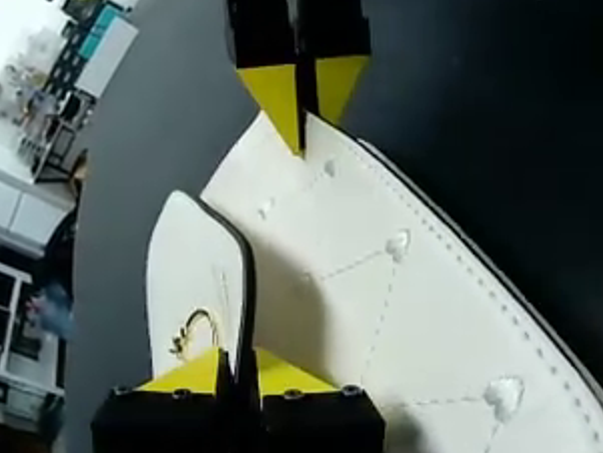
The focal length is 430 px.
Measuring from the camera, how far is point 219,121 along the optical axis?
0.392 m

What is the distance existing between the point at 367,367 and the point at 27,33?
19.266ft

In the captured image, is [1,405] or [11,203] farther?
[11,203]

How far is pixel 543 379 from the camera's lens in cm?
7.6

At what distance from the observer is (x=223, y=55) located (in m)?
0.466

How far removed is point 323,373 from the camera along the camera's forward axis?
0.124 metres

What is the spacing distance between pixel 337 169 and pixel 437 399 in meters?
0.076

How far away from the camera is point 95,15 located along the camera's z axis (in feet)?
13.116

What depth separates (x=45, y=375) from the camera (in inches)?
120.21

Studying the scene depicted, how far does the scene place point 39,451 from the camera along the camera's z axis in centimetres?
275.0

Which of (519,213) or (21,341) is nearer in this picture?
(519,213)

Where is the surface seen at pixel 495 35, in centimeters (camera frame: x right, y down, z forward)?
(9.8, -8.9, 17.6)

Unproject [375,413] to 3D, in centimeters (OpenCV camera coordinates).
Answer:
(1.7, 3.9, 8.3)

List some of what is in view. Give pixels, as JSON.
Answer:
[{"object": "gold clasp", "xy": [185, 333]}]

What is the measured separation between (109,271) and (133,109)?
1.345 ft

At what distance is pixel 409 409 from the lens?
0.327 feet

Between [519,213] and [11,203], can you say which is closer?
[519,213]

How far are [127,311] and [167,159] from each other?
0.605 ft
